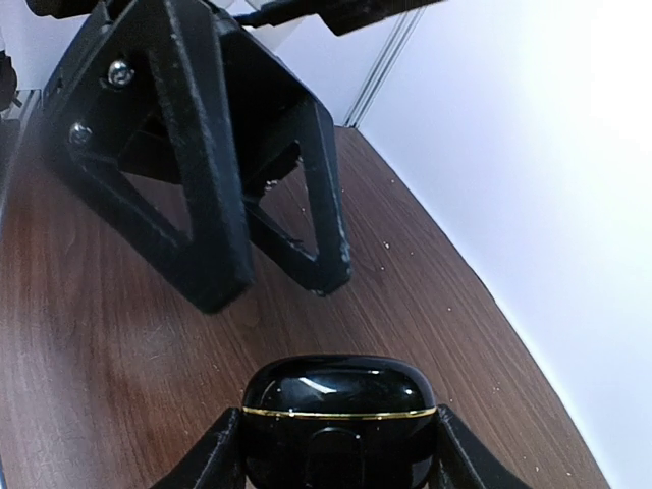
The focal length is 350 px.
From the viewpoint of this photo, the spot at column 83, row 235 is 12 in away.
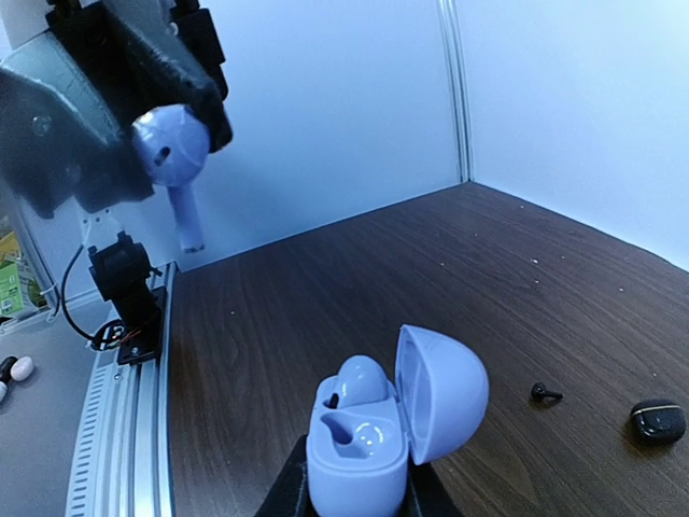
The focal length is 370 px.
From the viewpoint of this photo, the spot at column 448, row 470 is 10 in away.
